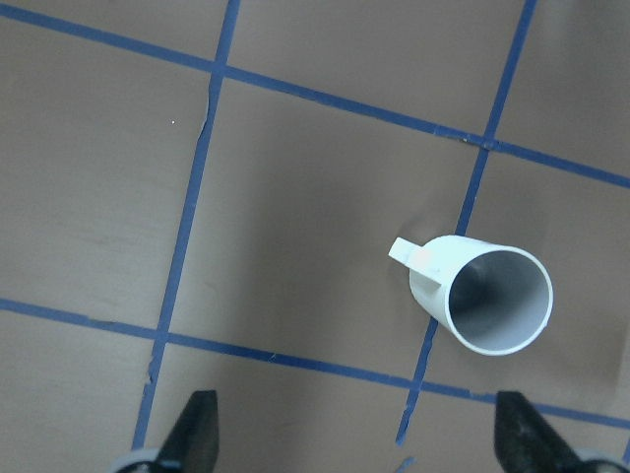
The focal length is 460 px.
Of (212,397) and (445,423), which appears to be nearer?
(212,397)

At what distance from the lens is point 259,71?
38.7cm

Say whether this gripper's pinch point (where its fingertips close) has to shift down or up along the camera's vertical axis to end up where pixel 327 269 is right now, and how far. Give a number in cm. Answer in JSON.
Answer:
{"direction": "up", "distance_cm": 2.9}

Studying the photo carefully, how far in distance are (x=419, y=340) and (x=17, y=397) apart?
1.200 feet

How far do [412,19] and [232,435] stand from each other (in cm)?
40.7

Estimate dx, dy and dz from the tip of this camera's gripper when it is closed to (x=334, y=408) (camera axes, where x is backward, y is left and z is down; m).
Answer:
(-0.272, -0.003, 0.103)

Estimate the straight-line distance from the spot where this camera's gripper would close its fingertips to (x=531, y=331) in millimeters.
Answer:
236

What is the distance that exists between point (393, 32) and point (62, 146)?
0.29 meters

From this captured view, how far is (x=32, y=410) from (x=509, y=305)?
42.5 centimetres

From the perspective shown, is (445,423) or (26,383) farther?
(445,423)

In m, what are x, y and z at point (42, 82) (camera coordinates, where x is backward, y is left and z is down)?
(-0.370, 0.224, -0.127)

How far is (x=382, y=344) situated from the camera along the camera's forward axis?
1.408 feet

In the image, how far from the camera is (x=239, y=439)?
1.401ft

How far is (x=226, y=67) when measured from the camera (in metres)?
0.38

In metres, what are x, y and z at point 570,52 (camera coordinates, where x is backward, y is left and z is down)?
(-0.411, -0.229, -0.168)

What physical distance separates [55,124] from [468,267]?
38.0 cm

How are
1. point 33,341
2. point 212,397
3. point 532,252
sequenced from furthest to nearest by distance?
1. point 532,252
2. point 33,341
3. point 212,397

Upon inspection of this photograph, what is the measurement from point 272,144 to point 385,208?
11.6 cm

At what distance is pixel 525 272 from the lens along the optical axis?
0.35 meters

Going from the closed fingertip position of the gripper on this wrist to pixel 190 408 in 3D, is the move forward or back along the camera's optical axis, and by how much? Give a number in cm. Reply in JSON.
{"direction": "back", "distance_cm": 2.9}

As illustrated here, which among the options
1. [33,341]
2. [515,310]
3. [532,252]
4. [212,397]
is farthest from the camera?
[532,252]

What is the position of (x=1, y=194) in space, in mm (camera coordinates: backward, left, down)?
(-378, 263, -36)

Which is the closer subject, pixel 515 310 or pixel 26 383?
pixel 515 310

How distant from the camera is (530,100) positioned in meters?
0.41

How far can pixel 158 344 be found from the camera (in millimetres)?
408

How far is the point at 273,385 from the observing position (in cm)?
42.3

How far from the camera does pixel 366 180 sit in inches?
16.05
